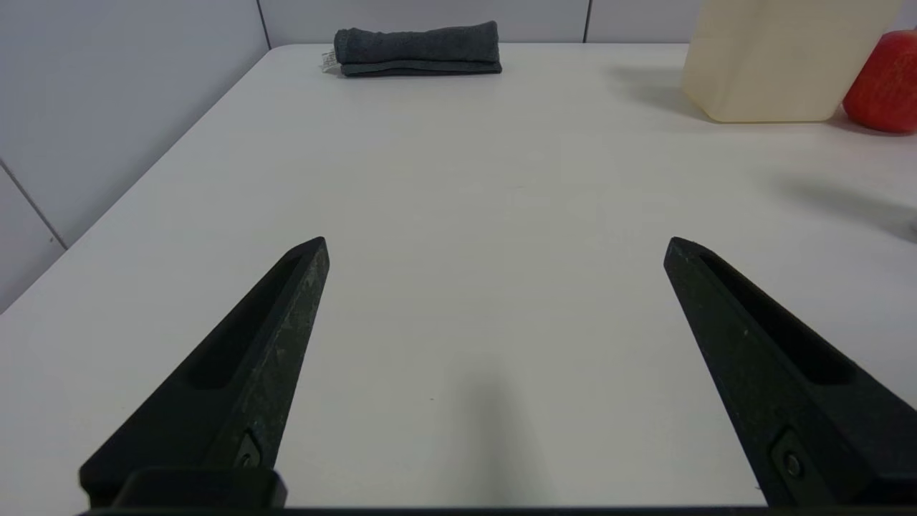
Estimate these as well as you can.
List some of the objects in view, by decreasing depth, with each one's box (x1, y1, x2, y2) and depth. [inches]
dark gray folded towel: [334, 21, 501, 77]; 19.4 in
red apple: [842, 30, 917, 133]; 14.6 in
beige plastic container: [682, 0, 902, 123]; 14.4 in

